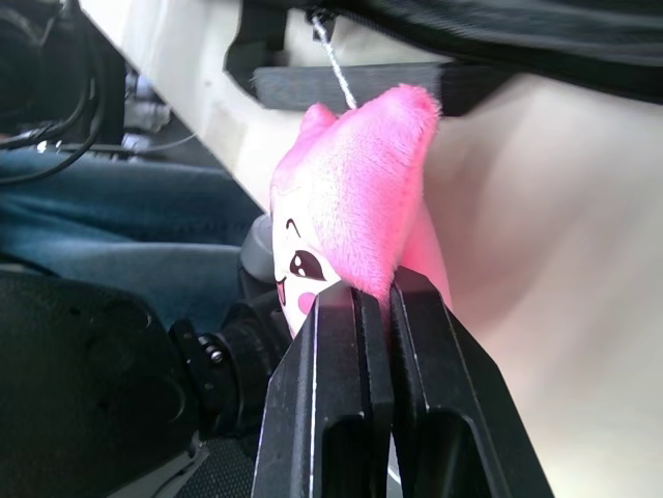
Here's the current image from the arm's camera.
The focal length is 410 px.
Pixel column 303, row 95 is further than pixel column 301, row 266 by how much? Answer in centimeters.
=> 8.6
I'm wondering how far pixel column 301, row 266 is from pixel column 303, row 95. Answer in centimeters.
=> 11.5
Which is farther from the spot the photo was taken from, pixel column 497, row 384 or pixel column 594, row 111?
=> pixel column 594, row 111
